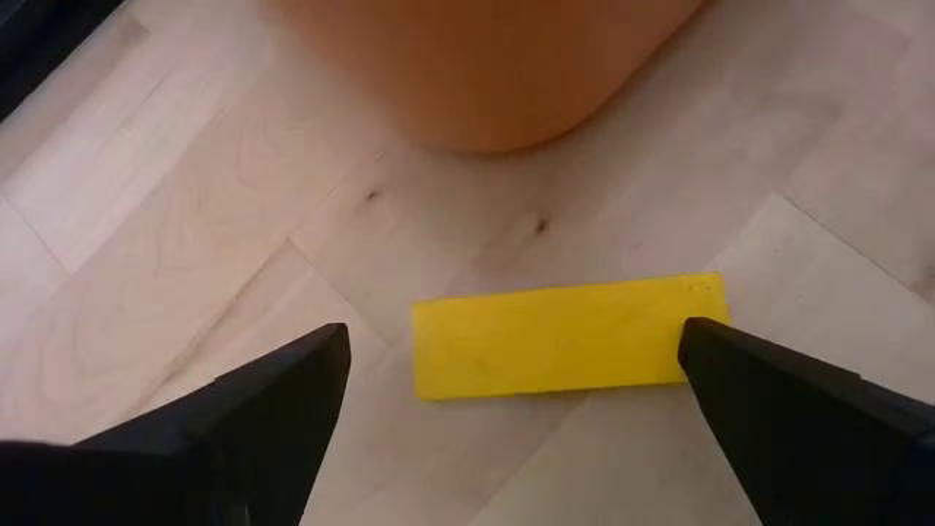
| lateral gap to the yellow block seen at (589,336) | 1.9 cm right |
